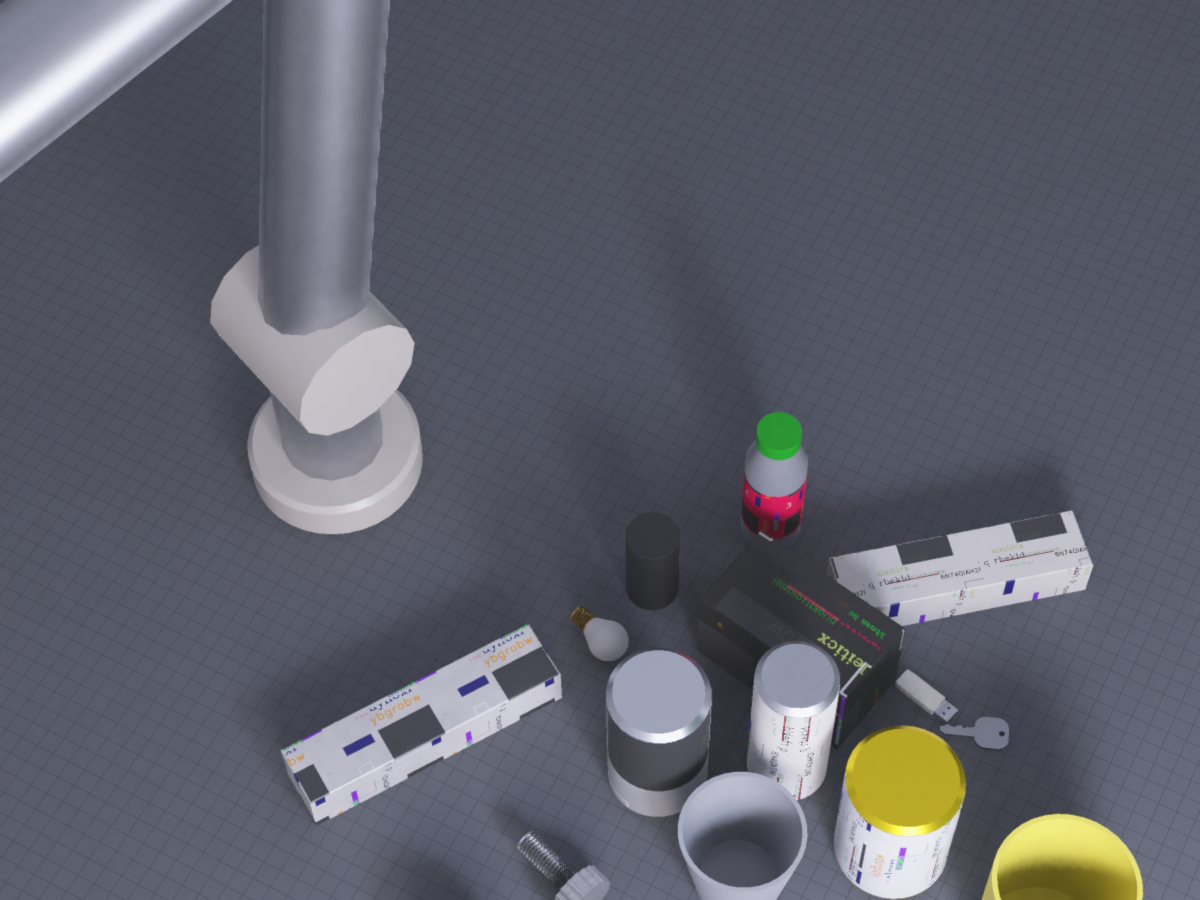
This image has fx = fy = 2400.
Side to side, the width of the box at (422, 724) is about 5 cm.
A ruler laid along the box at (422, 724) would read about 19 cm.
